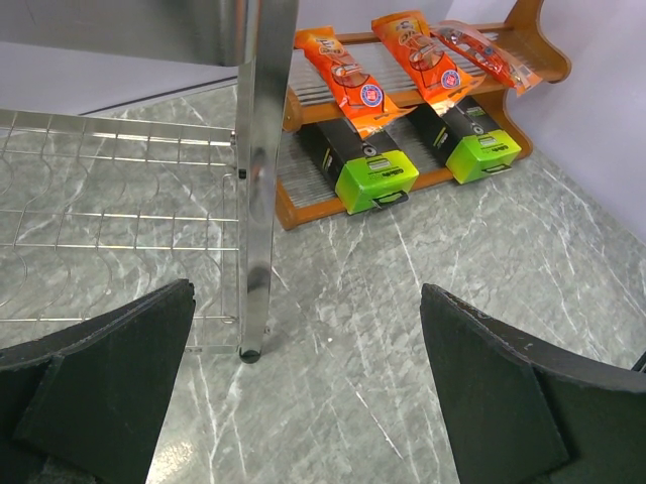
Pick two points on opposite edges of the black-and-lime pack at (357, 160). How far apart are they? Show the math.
True size ≈ 10.9 cm
Edges: (328, 181), (391, 138)
Size in pixels = √((391 − 328)² + (181 − 138)²) = 76 px
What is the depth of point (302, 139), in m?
0.603
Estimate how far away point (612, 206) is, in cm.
74.3
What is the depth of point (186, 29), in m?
0.144
